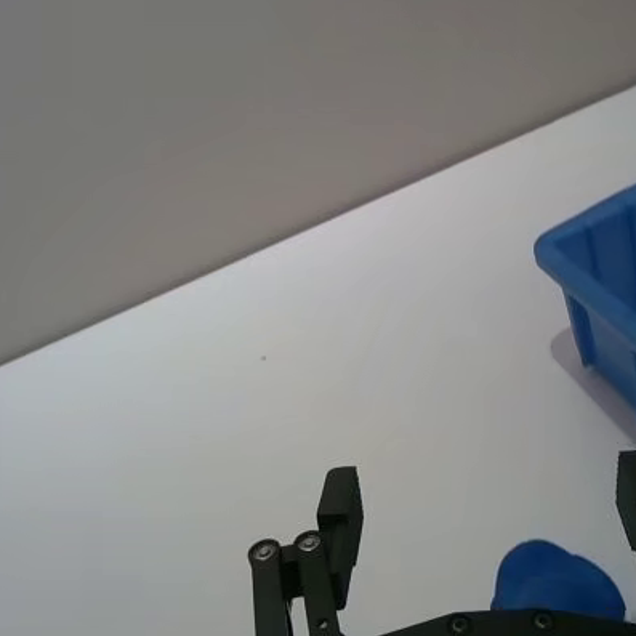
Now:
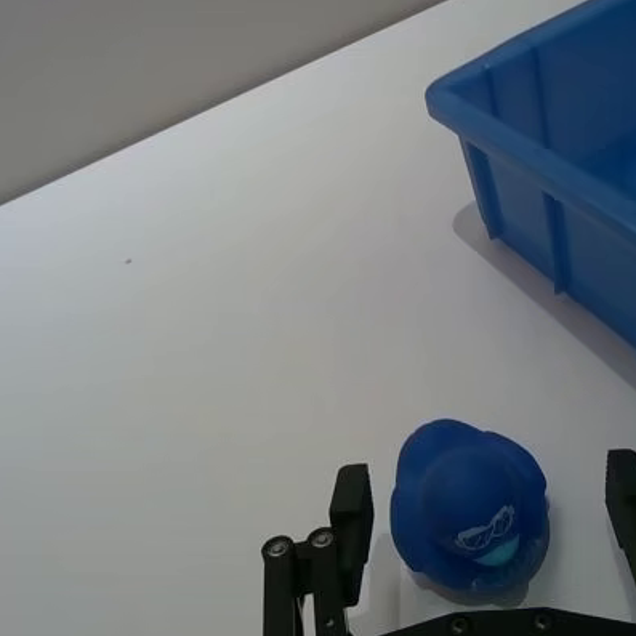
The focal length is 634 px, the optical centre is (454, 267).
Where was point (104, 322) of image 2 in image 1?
[249, 411]
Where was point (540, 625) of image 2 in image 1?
on the gripper
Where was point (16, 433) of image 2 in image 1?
[179, 503]
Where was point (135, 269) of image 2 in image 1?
[274, 364]
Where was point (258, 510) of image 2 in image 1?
[377, 599]
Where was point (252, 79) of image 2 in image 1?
[375, 189]
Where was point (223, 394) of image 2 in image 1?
hidden
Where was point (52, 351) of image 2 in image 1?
[206, 433]
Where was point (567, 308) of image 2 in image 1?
out of view
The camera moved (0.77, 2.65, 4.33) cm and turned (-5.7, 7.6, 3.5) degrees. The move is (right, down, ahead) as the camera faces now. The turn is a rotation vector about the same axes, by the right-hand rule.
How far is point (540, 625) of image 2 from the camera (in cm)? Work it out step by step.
Same point in image 1: it moves with the camera, so can't triangulate
Depth by eye ≈ 11.9 cm
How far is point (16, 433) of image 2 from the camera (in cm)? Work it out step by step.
Same point in image 1: (179, 503)
Lens distortion: small
Corrected for the turn = (179, 503) rotated by (5.7, -7.6, -3.5) degrees = (98, 466)
Shift in x = 98 - 16 = 82 px
Pixels from centre = 98 - 454 = -356 px
Depth = (focal length * move right - pixels from centre * move ahead) / shift = (634 * 0.77 - (-356) * 4.33) / 82 = (488.18 - (-1541.48)) / 82 = 2029.66 / 82 = 24.8 cm
